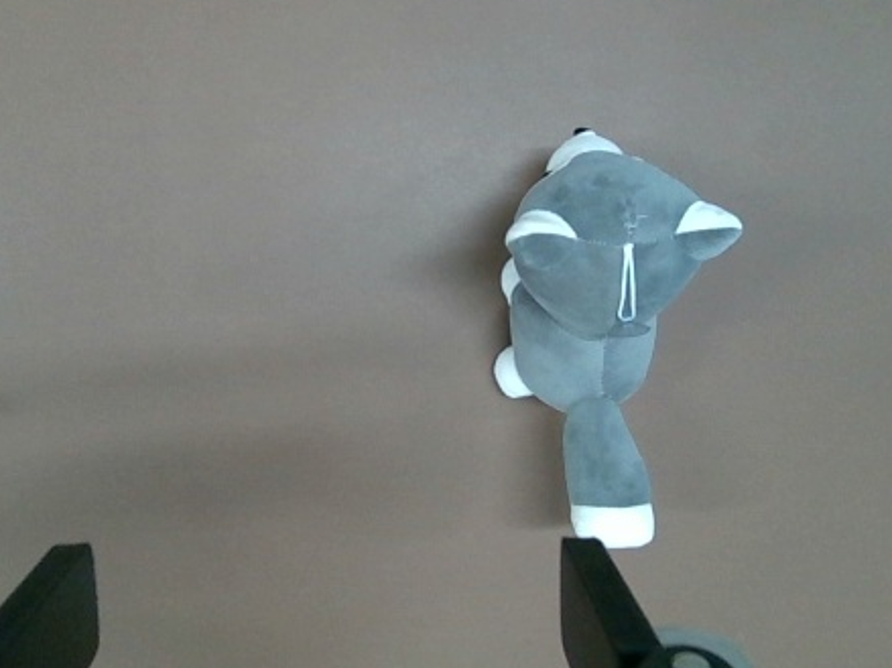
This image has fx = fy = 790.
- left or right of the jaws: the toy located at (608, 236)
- Right
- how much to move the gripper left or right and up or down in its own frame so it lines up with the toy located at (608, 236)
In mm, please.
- Right by 146 millimeters; up by 42 millimeters
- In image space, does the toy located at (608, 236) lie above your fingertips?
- Yes
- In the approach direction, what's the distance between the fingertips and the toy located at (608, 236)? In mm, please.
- 298 millimeters
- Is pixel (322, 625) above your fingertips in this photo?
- No
